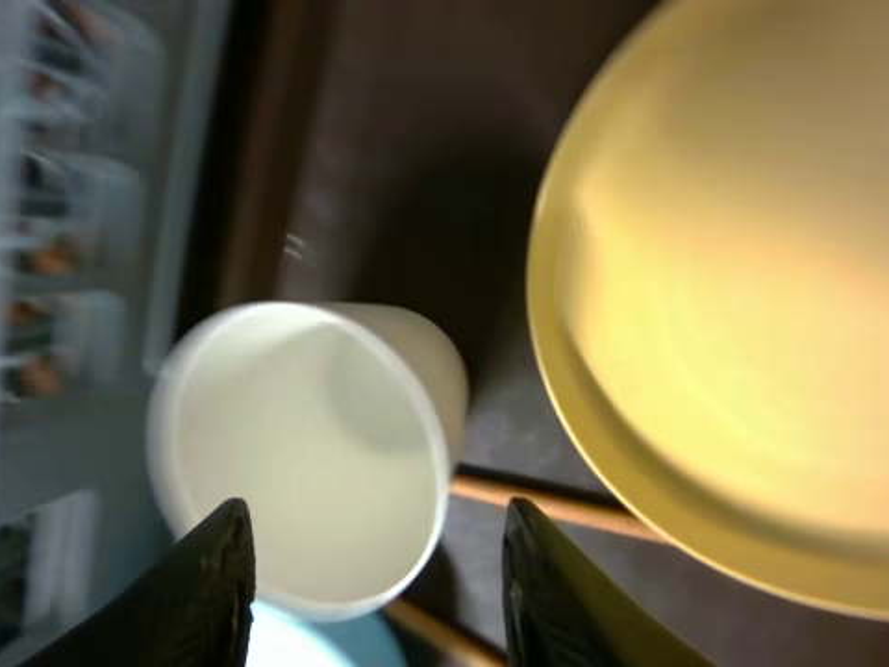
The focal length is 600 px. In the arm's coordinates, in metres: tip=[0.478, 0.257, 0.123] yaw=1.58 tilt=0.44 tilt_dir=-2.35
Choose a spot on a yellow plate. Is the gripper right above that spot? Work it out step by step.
Yellow plate: pixel (749, 267)
Where the gripper would land: (481, 389)
Error right in the picture ≈ 0.078 m
Error up in the picture ≈ 0.044 m
Picture right, in the arm's axes = (cos(yaw), sin(yaw)) = (cos(1.58), sin(1.58)) = (-0.009, 1.000)
Picture up, in the arm's axes = (-sin(yaw), cos(yaw)) = (-1.000, -0.009)
Move = error right * picture right + error up * picture up = 0.078 * (-0.009, 1.000) + 0.044 * (-1.000, -0.009) = (-0.045, 0.078) m
New position = tip + move = (0.478, 0.257) + (-0.045, 0.078) = (0.433, 0.335) m
Distance to move = sqrt((-0.045)^2 + 0.078^2) = 0.090 m
Lined up (within 0.02 m)? 0.090 >= 0.02, so no
